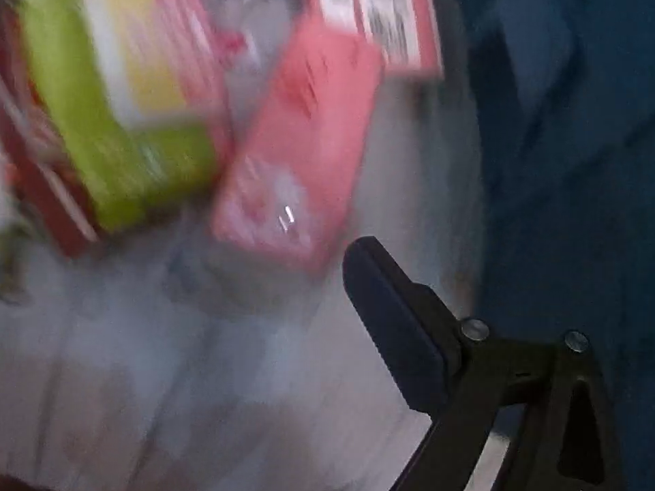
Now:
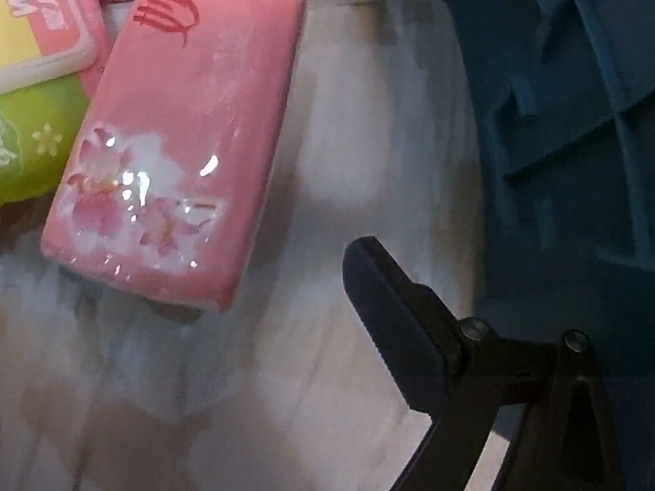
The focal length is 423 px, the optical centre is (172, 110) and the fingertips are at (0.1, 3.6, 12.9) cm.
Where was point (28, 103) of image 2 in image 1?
[172, 139]
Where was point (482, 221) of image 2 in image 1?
[480, 270]
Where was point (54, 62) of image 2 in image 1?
[195, 112]
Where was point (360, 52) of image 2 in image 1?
[403, 126]
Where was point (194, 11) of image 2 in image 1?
[313, 96]
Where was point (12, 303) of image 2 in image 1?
[118, 289]
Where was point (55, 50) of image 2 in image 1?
[195, 104]
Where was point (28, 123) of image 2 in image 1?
[173, 153]
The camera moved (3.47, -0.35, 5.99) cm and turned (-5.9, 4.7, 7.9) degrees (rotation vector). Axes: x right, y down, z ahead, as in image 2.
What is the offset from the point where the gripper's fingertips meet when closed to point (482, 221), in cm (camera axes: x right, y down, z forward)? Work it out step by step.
Same point in image 1: (480, 270)
Lens distortion: too large to triangulate
Depth by eye ≈ 16.5 cm
Right of the camera ≈ 15.6 cm
Down from the camera ≈ 5.6 cm
From the fingertips = (right, down, depth) - fingertips = (15.6, 5.6, 16.5) - (0.1, 3.6, 12.9) = (15.5, 2.0, 3.6) cm
Between the fingers? no
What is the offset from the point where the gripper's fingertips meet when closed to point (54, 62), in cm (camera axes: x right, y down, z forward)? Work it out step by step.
Same point in image 1: (195, 112)
Lens distortion: small
With the camera's turn undone = (195, 112) rotated by (5.9, -4.7, -7.9) degrees = (157, 68)
Parallax in x = 157 - 54 = 103 px
Pixels from centre = 157 - 172 = -15 px
Depth = (focal length · move right - pixels from centre · move ahead) / parallax = (423 · 3.47 - (-15) · 5.99) / 103 = (1467.81 - (-89.85)) / 103 = 1557.66 / 103 = 15.1 cm
Right of the camera = (x - centre x) · depth / focal length = (54 - 172) · 15.1 / 423 = -4.2 cm
Down from the camera = (y - centre y) · depth / focal length = (62 - 110) · 15.1 / 423 = -1.7 cm
From the fingertips = (right, down, depth) - fingertips = (-4.2, -1.7, 15.1) - (0.1, 3.6, 12.9) = (-4.3, -5.3, 2.2) cm
Between the fingers? no
